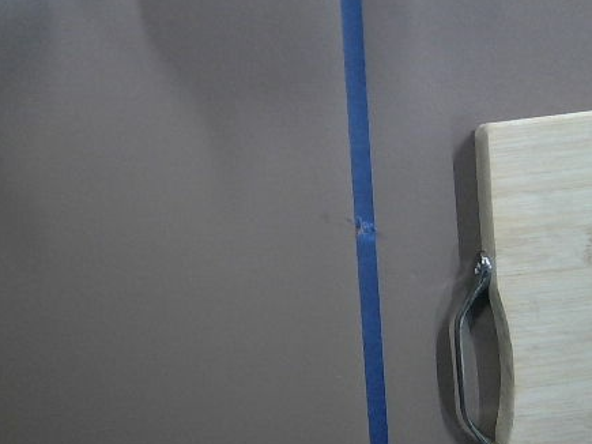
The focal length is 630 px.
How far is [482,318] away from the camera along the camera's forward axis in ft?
1.043

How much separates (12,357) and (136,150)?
4.78 inches

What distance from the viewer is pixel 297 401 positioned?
0.318m

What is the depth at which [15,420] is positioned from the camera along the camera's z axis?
0.313 m

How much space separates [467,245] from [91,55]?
8.01 inches

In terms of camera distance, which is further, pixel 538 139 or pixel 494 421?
pixel 494 421

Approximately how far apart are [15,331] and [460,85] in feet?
0.819

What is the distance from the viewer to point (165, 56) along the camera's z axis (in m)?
0.304

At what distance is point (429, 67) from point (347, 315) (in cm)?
12.6

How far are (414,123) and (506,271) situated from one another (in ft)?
0.274

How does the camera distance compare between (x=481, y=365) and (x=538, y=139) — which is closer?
(x=538, y=139)

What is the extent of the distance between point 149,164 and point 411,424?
186 millimetres

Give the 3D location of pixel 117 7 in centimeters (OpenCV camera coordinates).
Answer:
(-8.4, -10.1, 30.2)

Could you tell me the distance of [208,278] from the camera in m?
0.312

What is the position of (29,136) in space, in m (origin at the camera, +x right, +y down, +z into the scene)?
(-0.128, -0.041, 0.305)

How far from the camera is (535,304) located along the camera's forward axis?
304 mm

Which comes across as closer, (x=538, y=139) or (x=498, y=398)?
(x=538, y=139)

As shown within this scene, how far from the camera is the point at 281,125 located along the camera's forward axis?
12.15 inches

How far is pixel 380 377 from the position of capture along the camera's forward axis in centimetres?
31.9

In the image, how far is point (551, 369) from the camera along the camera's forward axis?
306mm

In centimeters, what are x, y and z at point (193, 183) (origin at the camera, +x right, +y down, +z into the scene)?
(-5.0, -1.9, 30.9)
